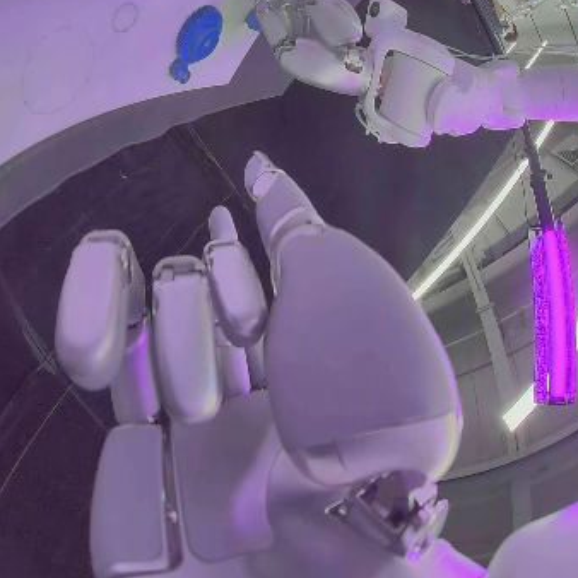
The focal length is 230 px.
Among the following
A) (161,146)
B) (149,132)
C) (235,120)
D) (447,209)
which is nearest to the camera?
(149,132)

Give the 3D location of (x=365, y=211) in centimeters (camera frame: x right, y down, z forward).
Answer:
(40.9, -32.7, 116.1)

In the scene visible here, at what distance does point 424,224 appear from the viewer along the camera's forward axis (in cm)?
118.2

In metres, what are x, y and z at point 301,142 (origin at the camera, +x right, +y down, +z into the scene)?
(0.062, -0.553, 0.998)

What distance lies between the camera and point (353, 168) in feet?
3.481

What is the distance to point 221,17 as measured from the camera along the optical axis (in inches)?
7.05

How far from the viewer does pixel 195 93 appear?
0.293 metres

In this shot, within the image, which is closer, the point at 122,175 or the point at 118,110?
the point at 118,110

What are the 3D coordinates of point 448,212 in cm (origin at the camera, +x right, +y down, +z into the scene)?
(96.0, -33.8, 115.2)

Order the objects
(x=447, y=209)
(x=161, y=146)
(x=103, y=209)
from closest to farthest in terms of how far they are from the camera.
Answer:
(x=103, y=209) → (x=161, y=146) → (x=447, y=209)

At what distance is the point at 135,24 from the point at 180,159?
82.5 cm

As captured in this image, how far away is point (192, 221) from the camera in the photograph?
34.08 inches

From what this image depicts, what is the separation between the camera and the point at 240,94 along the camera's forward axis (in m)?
0.444

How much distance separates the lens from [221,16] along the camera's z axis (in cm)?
17.7

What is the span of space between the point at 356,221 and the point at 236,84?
0.923 m

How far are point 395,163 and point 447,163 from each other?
0.339 m

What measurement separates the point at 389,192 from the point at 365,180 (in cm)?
14.8

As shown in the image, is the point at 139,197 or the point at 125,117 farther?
the point at 139,197

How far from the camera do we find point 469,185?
1.084 metres

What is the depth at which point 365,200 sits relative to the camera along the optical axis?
113.8 centimetres

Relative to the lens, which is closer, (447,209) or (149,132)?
(149,132)

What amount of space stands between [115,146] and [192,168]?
28.50 inches

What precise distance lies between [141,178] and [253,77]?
56.2 cm
